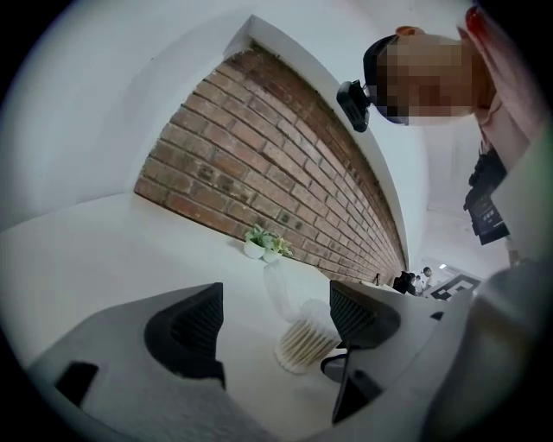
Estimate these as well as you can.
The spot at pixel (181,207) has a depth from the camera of 33.9 cm.
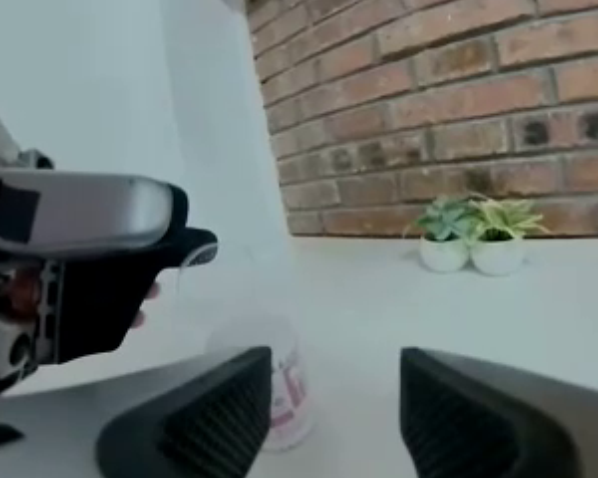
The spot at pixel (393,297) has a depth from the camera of 32.7 cm.
